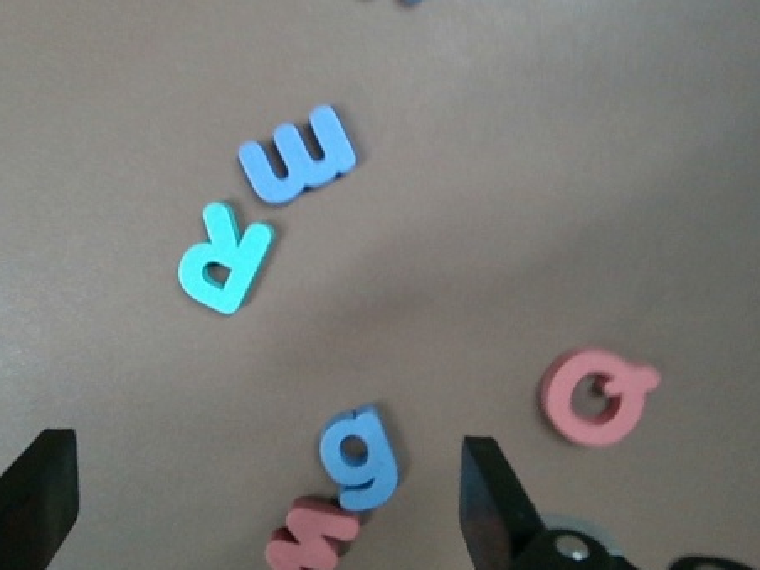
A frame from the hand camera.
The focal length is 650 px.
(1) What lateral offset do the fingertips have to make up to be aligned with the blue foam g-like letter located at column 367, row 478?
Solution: Right 3.0 cm
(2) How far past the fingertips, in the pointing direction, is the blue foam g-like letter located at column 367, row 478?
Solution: ~6.0 cm
